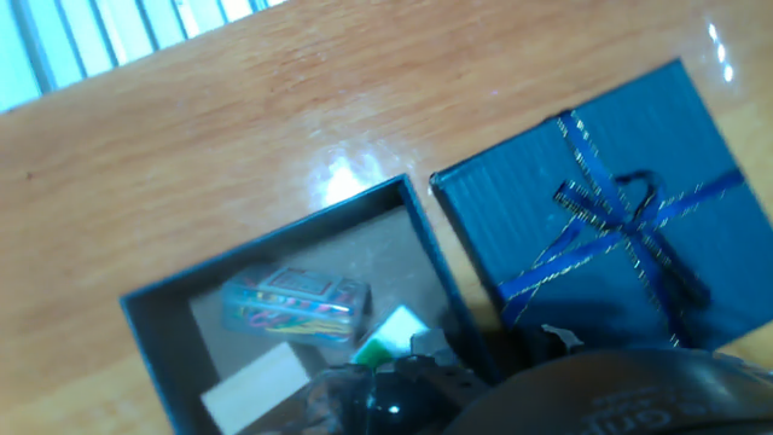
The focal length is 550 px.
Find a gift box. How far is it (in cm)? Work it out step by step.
Pixel: (608, 218)
Endpoints: (495, 301), (741, 177)
Apparent span = √((741 - 495)² + (301 - 177)²) = 275 px
Real span ≈ 14.8 cm
Distance = focal length × real span / apparent span = 550 × 14.8 / 275 = 29.6 cm
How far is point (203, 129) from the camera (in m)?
0.331
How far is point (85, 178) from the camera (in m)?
0.328
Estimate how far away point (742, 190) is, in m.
0.295
